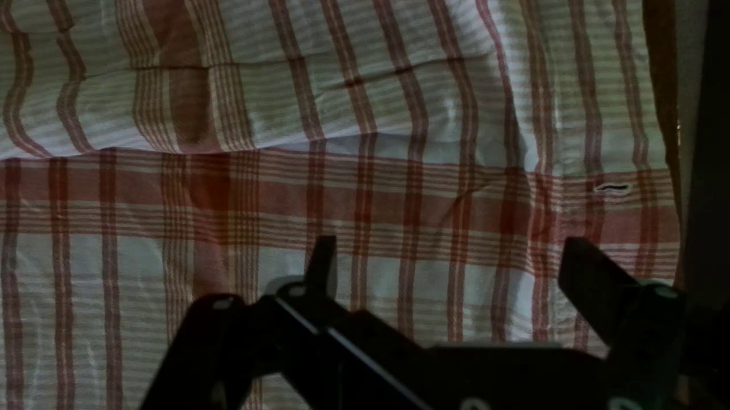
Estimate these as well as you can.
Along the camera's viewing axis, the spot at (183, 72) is 0.235 m out.
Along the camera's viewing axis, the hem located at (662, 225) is 0.219 m out.
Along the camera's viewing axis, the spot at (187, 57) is 0.236 m out.
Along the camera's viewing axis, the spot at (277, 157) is 0.240 m out.
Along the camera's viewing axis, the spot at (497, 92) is 0.229 m out.
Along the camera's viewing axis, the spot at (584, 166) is 0.218 m out.
